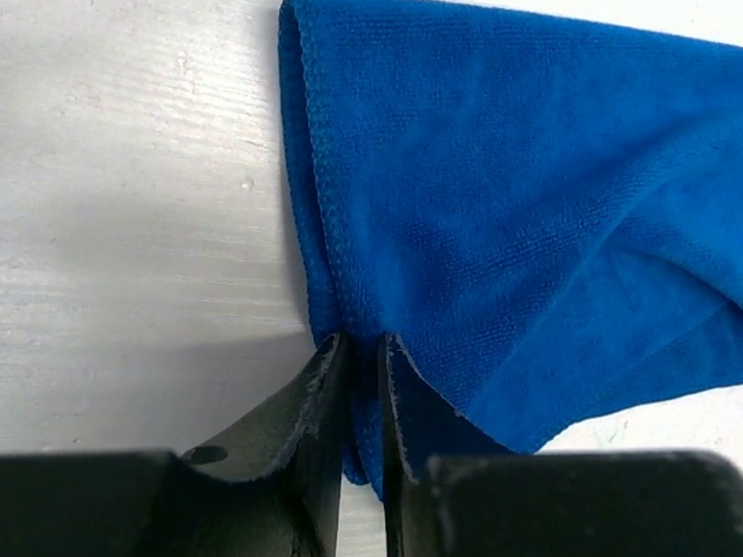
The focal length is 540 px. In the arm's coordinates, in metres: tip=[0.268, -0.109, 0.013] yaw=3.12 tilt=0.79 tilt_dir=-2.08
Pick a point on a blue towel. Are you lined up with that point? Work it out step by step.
Blue towel: at (575, 205)
Where the gripper would land if lowered vertically: (364, 338)
Gap right in the picture ≈ 0.072 m
Gap up in the picture ≈ 0.035 m
Picture right, in the arm's axes = (cos(yaw), sin(yaw)) = (cos(3.12), sin(3.12)) = (-1.000, 0.022)
Picture up, in the arm's axes = (-sin(yaw), cos(yaw)) = (-0.022, -1.000)
Move = gap right × picture right + gap up × picture up = 0.072 × (-1.000, 0.022) + 0.035 × (-0.022, -1.000) = (-0.073, -0.033) m
New position = tip + move = (0.268, -0.109) + (-0.073, -0.033) = (0.195, -0.142) m
Distance to move = √((-0.073)² + (-0.033)²) = 0.080 m
Lined up (within 0.02 m)? 0.080 ≥ 0.02, so no
